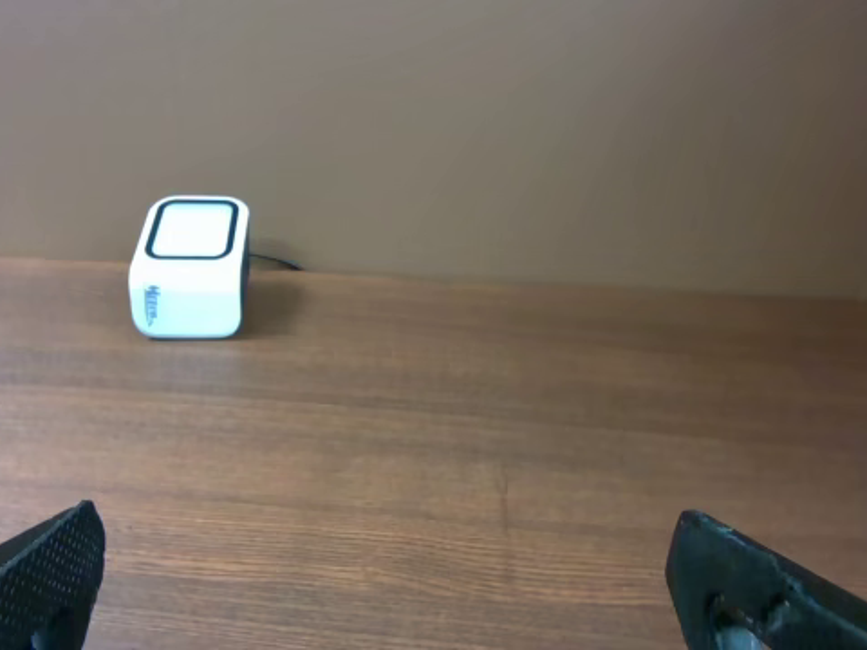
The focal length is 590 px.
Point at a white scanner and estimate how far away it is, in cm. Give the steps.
Location: (188, 262)
Edges: (133, 264), (248, 269)
Span in the image = sqrt((248 - 133)**2 + (269 - 264)**2) = 115 px
Actual span ~ 9.3 cm
Depth = focal length * actual span / span in the image = 590 * 9.3 / 115 = 47.7 cm
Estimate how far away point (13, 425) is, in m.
0.39
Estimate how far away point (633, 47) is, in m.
0.52
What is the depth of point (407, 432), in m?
0.40
